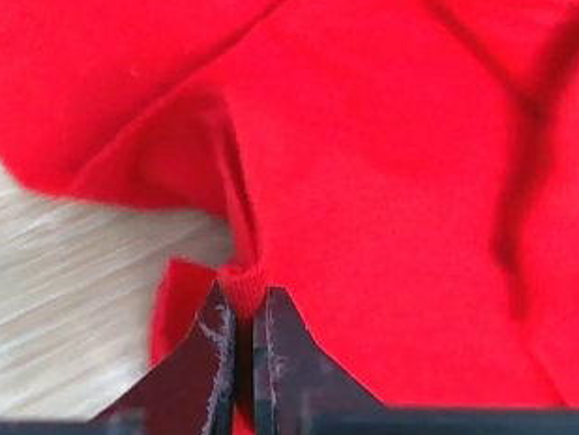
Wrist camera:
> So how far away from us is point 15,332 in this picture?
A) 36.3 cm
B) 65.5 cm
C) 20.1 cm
C
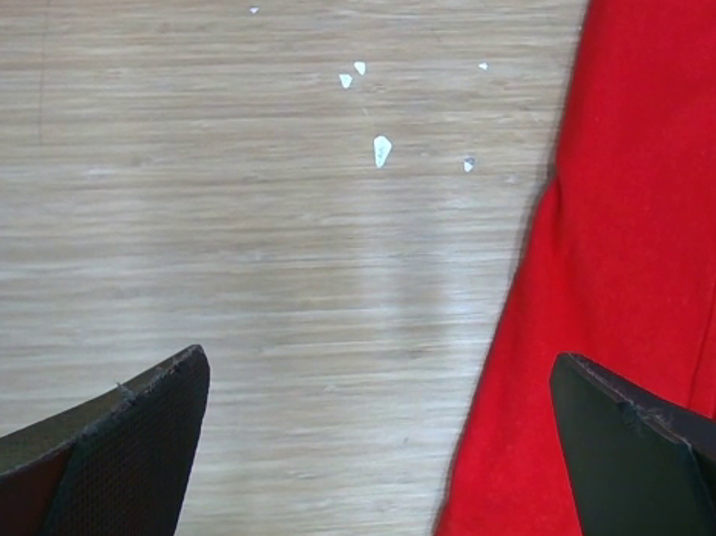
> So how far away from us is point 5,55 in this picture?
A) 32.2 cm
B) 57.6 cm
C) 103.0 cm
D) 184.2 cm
A
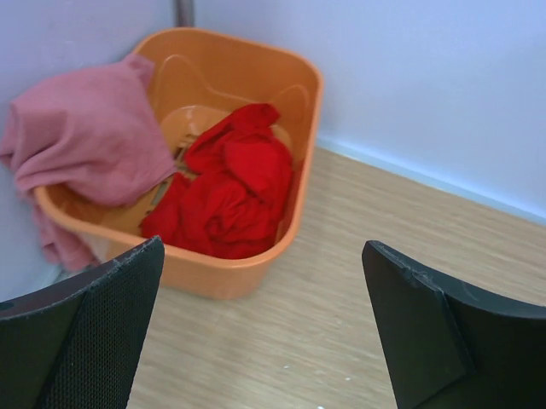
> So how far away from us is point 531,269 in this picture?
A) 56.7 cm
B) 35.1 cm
A
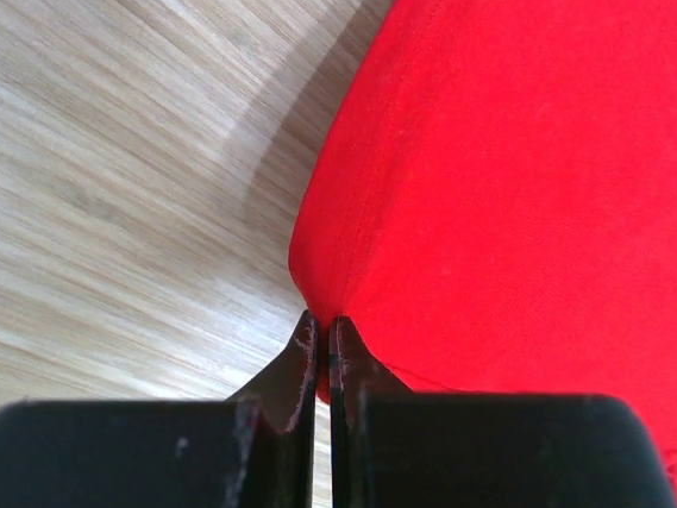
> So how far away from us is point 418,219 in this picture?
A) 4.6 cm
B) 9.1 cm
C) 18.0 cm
C
